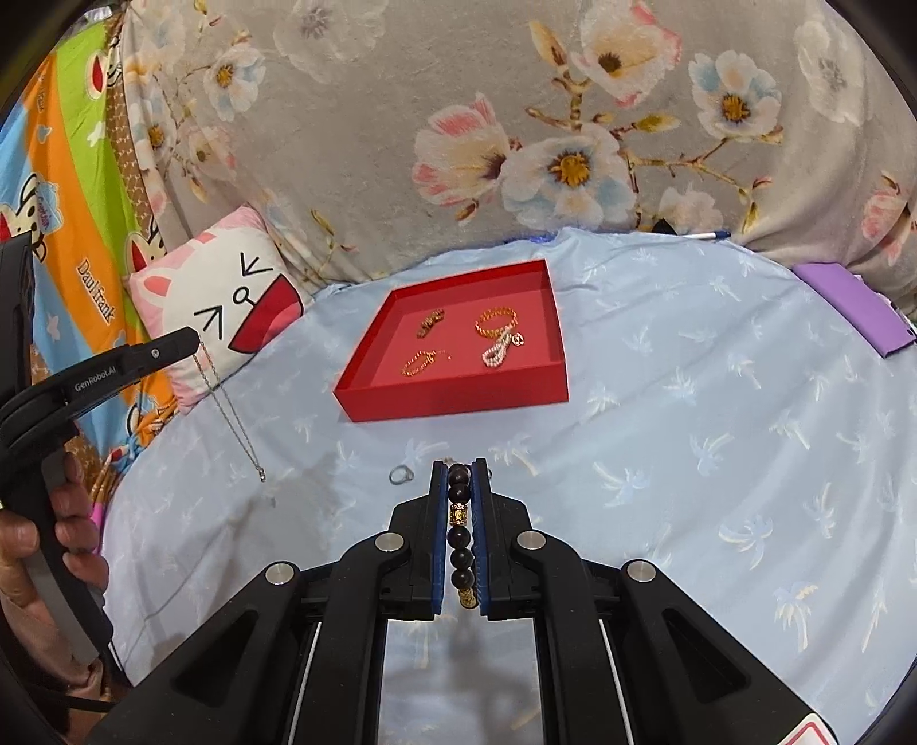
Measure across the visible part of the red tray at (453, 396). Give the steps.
Actual size ≈ 25.7 cm
Opposite edges: (352, 355), (559, 329)
Apparent size = √((559 − 352)² + (355 − 329)²) = 209 px
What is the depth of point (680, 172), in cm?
41.2
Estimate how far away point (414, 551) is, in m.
0.078
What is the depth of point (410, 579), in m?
0.070
